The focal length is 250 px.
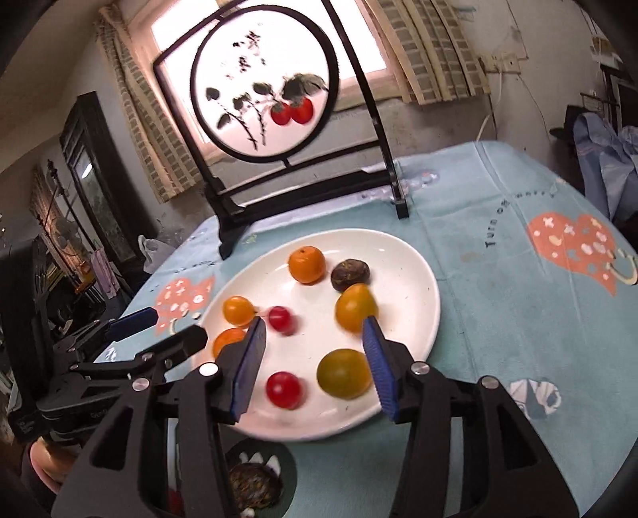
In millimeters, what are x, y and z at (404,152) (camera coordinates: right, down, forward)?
(362, -442, 891)

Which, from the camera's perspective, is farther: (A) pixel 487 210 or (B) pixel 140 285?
(B) pixel 140 285

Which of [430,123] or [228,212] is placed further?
[430,123]

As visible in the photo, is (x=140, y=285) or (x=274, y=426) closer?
(x=274, y=426)

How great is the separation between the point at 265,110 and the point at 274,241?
230mm

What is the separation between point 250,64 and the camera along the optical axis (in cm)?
29.5

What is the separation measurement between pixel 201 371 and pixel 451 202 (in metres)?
0.359

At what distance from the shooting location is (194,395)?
0.061 m

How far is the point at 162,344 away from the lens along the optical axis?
0.389 feet

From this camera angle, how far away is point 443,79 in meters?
0.543

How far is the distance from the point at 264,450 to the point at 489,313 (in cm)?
21.8

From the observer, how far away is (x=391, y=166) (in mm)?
352

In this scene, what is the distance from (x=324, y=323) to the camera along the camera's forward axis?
0.240 m

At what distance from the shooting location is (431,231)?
11.17 inches

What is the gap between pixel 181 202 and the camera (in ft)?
4.211

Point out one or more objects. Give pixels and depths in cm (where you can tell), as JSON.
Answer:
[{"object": "table", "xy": [499, 319], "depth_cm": 15.5}, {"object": "netted dark fruit", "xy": [255, 484]}]

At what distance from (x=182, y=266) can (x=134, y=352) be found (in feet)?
0.779

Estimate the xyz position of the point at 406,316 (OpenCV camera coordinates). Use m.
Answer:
(0.080, 0.051, 0.204)
